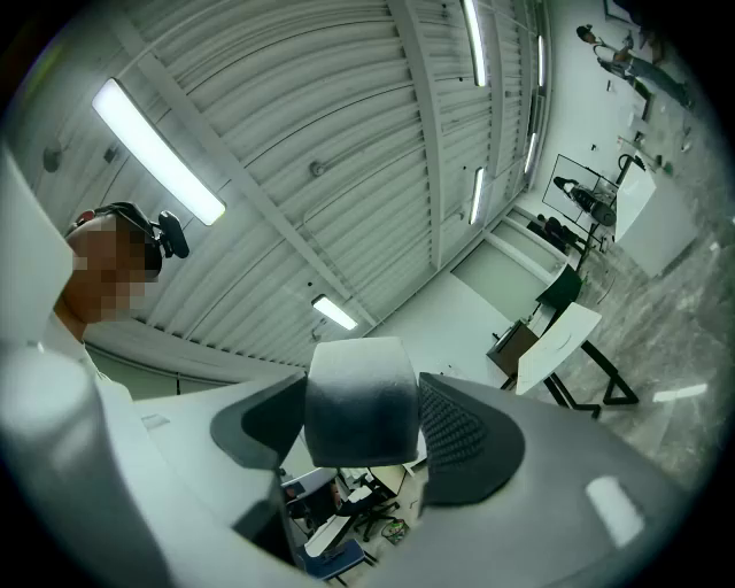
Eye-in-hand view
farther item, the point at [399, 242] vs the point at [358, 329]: the point at [358, 329]
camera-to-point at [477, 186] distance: 7.9 feet
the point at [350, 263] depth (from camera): 8.1 feet
